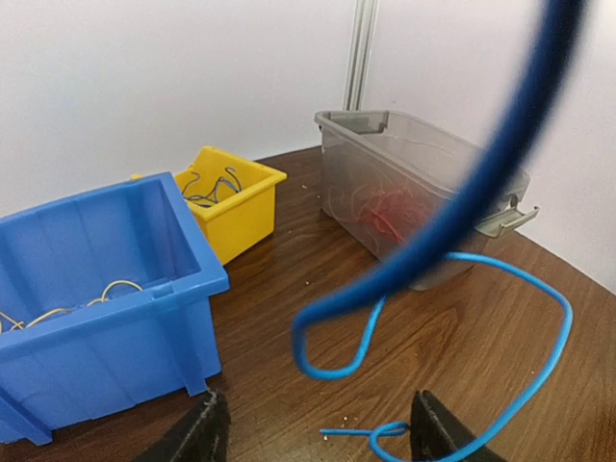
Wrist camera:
**Question:** The smaller yellow bin at (241, 220) is fixed. To meet it, should the blue plastic bin at (89, 363) go farther from the camera or closer to the camera? Choose one of those two.
[1] closer
[2] farther
**Answer:** [2]

**Question:** Tell me if the blue plastic bin at (89, 363) is up or down from the grey container at (392, 167) in this photo.
[1] down
[2] up
**Answer:** [1]

**Question:** With the wrist camera held in place, toward which side should the blue plastic bin at (89, 363) be moved to centre it horizontally in the image?
[1] left
[2] right
**Answer:** [2]

**Question:** If the robot picked up the grey container at (392, 167) and set it down at the blue plastic bin at (89, 363), would the object move farther from the camera or closer to the camera?
[1] closer
[2] farther
**Answer:** [1]

**Question:** On the screen, to get to the smaller yellow bin at (241, 220), which vertical direction does the blue plastic bin at (89, 363) need to take?
[1] up
[2] down
**Answer:** [1]

